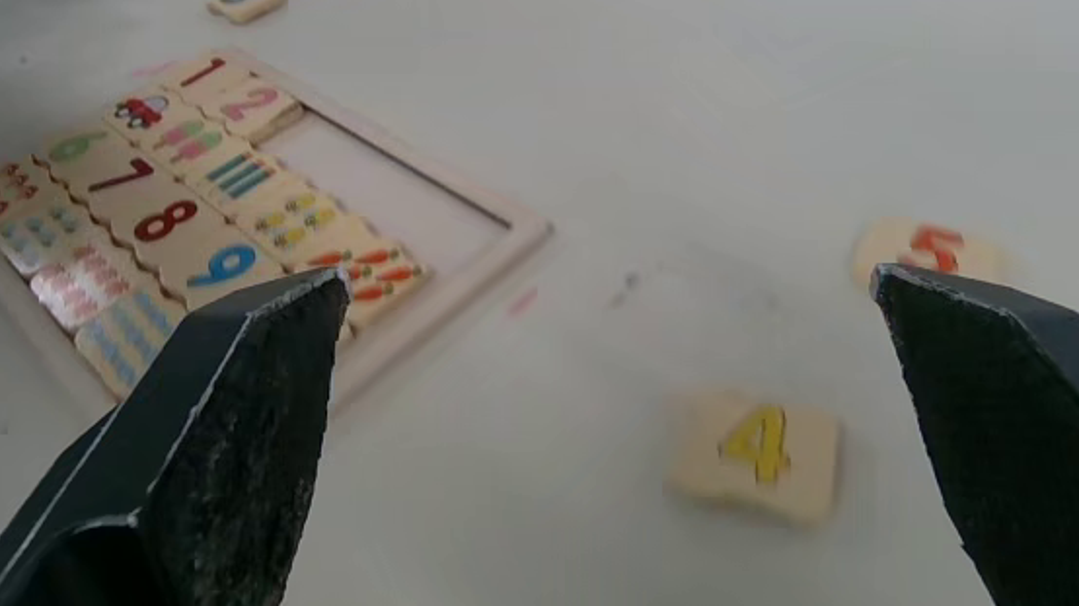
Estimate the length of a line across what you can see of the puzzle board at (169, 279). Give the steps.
True span ~ 12.9 cm
Edges: (49, 367), (379, 128)
Span in pixels = sqrt((379 - 49)**2 + (367 - 128)**2) = 407 px
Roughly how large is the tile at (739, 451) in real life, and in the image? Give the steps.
True span ~ 3.4 cm
Edges: (680, 439), (834, 472)
Span in pixels = sqrt((834 - 680)**2 + (472 - 439)**2) = 157 px
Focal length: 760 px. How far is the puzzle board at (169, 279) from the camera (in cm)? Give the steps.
Distance from the camera = focal length * true span / span in pixels = 760 * 12.9 / 407 = 24.1 cm
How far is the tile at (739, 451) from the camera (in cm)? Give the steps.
Distance from the camera = focal length * true span / span in pixels = 760 * 3.4 / 157 = 16.5 cm
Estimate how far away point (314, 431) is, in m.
0.088
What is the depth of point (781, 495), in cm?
16.2
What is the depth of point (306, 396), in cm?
8.6
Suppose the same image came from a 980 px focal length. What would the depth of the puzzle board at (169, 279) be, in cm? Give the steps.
Distance from the camera = focal length * true span / span in pixels = 980 * 12.9 / 407 = 31.1 cm
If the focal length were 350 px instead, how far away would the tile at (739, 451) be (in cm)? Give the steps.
Distance from the camera = focal length * true span / span in pixels = 350 * 3.4 / 157 = 7.6 cm
